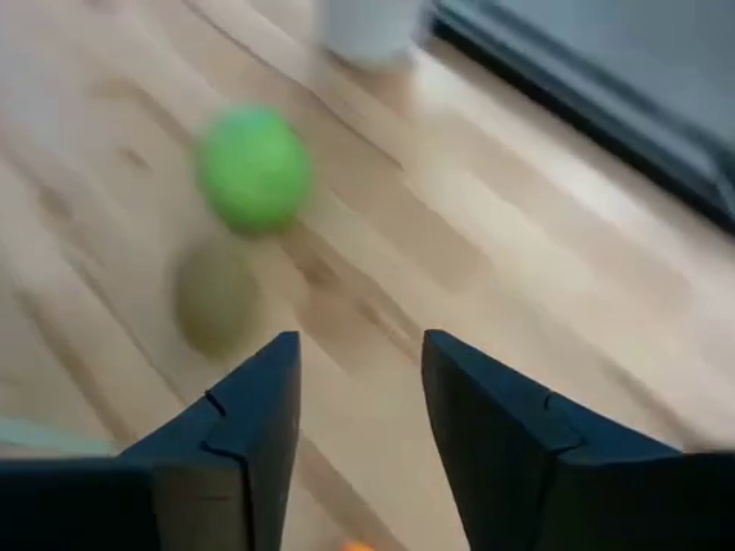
Verify: the spot at pixel (135, 397) has smaller depth from the camera than the spot at pixel (63, 141).
[a] Yes
[b] No

[a] Yes

Using depth, how far is the spot at pixel (63, 141) from the spot at pixel (135, 397)?
[a] 225 millimeters
[b] 53 millimeters
[c] 463 millimeters
[d] 109 millimeters

[a] 225 millimeters

If I drew a straight line from the spot at pixel (378, 387) to the spot at pixel (114, 153), how long would it be?
[a] 101 millimeters
[b] 453 millimeters
[c] 166 millimeters
[d] 275 millimeters

[d] 275 millimeters

Less than 800 millimeters between the lens and the spot at pixel (114, 153)?
[a] No
[b] Yes

[b] Yes

For the spot at pixel (535, 172) and the spot at pixel (519, 444), whose distance to the camera is larger?
[a] the spot at pixel (535, 172)
[b] the spot at pixel (519, 444)

[a] the spot at pixel (535, 172)

I want to know how far the spot at pixel (454, 296) is from the camera.
[a] 347 millimeters
[b] 242 millimeters

[a] 347 millimeters

